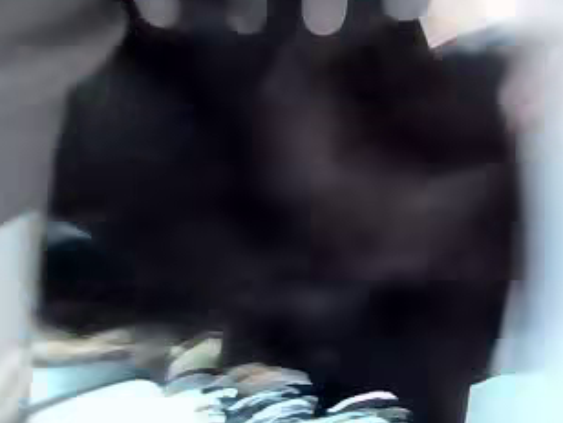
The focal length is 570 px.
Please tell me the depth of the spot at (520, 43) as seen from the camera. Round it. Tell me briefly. I'd say 0.18 metres.
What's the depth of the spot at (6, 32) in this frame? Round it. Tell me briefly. 0.05 metres.
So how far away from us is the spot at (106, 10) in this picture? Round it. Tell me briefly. Roughly 0.06 metres.
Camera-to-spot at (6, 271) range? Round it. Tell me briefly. Maybe 0.07 metres.
